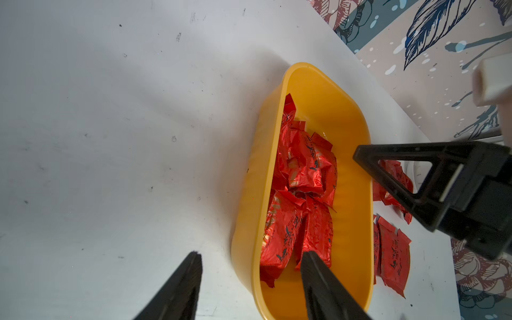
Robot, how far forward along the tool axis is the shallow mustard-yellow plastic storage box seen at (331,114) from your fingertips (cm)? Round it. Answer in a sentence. The forward offset of the shallow mustard-yellow plastic storage box seen at (331,114) from the gripper's fingertips along the gripper's pointing direction is 21 cm.
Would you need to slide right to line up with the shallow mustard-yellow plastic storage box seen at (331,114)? Yes.
